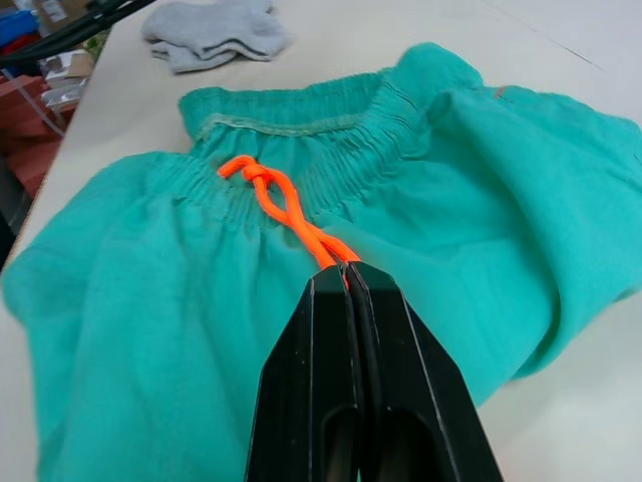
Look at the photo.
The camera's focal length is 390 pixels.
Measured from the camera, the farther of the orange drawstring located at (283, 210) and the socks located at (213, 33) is the socks.
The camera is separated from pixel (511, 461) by 0.13 metres.
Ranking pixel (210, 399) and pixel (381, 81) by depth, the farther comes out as pixel (381, 81).
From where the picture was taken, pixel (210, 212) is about 0.18 metres away.
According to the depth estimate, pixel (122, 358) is 0.12 metres from the camera.
